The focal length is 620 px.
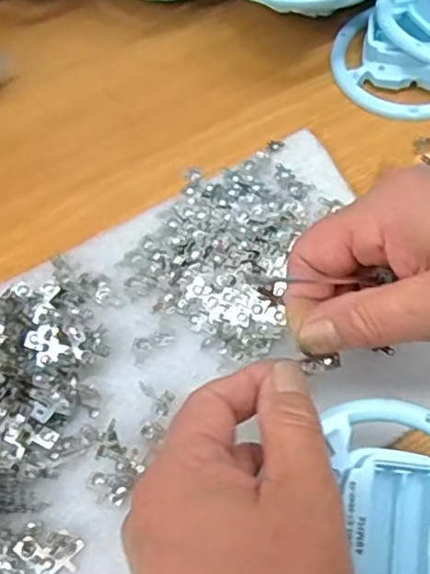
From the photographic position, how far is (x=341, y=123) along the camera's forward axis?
15.58 inches

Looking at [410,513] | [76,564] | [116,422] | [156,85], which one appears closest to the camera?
[410,513]

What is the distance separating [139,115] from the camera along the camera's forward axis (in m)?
0.433

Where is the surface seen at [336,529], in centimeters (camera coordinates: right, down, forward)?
(3.8, 7.6, 18.5)

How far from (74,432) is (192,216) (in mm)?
132

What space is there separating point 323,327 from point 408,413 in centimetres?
4.8

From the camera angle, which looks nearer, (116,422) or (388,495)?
(388,495)

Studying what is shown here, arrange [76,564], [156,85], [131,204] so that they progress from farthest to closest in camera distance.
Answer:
[156,85]
[131,204]
[76,564]

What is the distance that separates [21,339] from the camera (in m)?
0.322

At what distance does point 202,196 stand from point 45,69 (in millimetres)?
178

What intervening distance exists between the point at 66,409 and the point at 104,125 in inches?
8.00

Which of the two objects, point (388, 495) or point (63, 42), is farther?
point (63, 42)

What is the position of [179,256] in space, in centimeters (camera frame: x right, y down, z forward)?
(-1.7, -1.5, 34.7)

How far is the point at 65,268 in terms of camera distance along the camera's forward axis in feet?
1.194

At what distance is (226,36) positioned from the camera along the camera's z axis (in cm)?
45.2

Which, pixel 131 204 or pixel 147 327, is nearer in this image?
pixel 147 327

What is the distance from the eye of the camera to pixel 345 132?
390mm

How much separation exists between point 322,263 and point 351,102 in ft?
0.641

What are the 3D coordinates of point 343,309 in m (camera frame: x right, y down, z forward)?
(0.050, 0.009, 0.237)

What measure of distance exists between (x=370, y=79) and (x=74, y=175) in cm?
19.4

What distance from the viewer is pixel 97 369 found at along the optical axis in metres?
0.322

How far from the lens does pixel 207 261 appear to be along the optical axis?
34.0 cm

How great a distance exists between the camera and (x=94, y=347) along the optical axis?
32.5 centimetres
